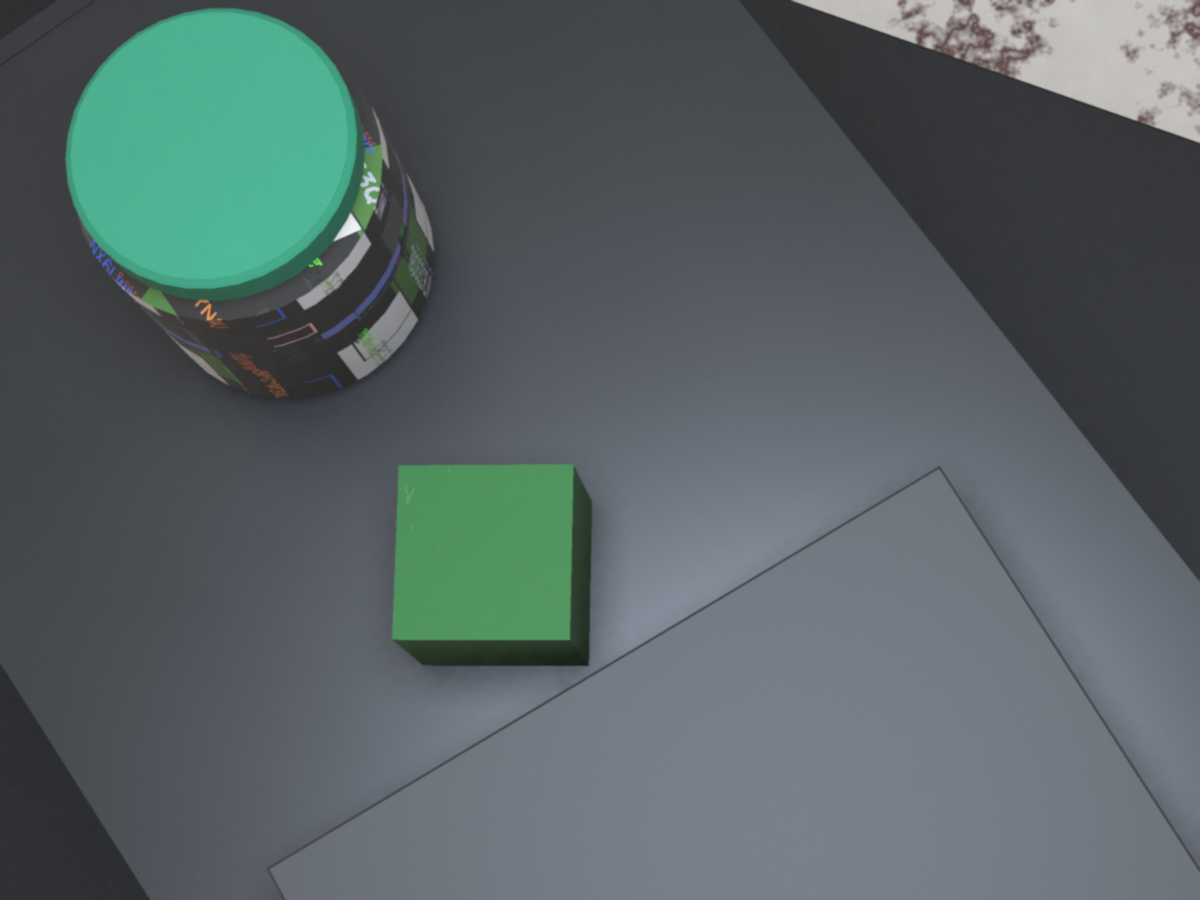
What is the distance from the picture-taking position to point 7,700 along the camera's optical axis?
3.467 feet

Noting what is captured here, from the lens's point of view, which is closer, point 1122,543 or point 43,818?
point 1122,543

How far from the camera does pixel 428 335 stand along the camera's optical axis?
0.755 m

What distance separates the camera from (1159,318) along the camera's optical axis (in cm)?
104.4

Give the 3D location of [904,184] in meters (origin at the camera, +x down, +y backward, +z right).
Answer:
(-0.116, -1.069, 0.133)

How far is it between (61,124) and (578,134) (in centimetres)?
16.7

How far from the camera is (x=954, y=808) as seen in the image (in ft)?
2.181

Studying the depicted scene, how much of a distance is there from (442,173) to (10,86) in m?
0.146

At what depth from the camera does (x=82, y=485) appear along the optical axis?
2.478 feet

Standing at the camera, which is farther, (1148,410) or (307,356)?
(1148,410)

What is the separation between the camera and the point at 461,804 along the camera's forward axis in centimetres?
67.9

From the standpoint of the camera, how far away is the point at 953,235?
1061 millimetres

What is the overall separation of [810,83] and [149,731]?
48.5cm

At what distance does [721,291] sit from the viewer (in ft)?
2.456

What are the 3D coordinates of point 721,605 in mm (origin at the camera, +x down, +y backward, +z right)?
(43, -684, 34)

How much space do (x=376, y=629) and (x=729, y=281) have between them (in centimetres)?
15.1

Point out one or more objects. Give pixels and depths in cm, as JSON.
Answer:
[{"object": "jar", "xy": [250, 202], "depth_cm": 65.2}]

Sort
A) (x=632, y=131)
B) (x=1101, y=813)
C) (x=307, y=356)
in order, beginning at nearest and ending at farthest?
(x=1101, y=813)
(x=307, y=356)
(x=632, y=131)
